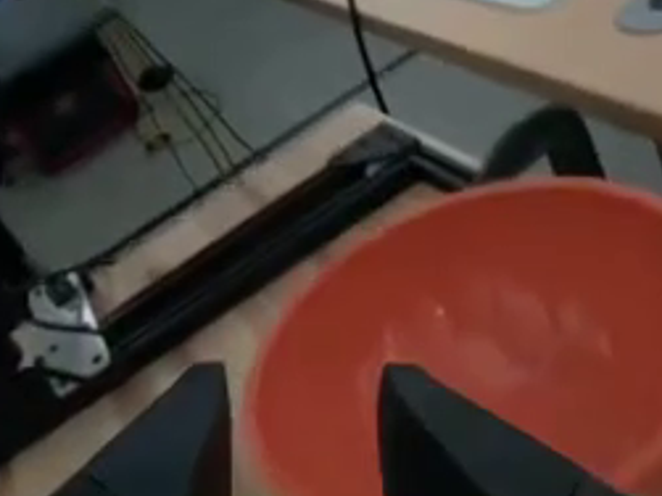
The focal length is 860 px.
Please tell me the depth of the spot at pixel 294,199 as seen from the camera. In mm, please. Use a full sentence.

The camera sees the spot at pixel 294,199 at a depth of 723 mm.

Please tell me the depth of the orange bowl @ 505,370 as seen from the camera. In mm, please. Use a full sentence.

The camera sees the orange bowl @ 505,370 at a depth of 454 mm.

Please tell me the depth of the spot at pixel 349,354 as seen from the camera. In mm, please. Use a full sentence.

The camera sees the spot at pixel 349,354 at a depth of 464 mm.

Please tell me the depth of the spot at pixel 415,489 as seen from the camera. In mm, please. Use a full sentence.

The camera sees the spot at pixel 415,489 at a depth of 93 mm.

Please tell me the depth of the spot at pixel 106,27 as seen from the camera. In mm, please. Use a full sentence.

The camera sees the spot at pixel 106,27 at a depth of 1066 mm.

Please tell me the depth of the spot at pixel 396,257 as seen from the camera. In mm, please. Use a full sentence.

The camera sees the spot at pixel 396,257 at a depth of 480 mm.

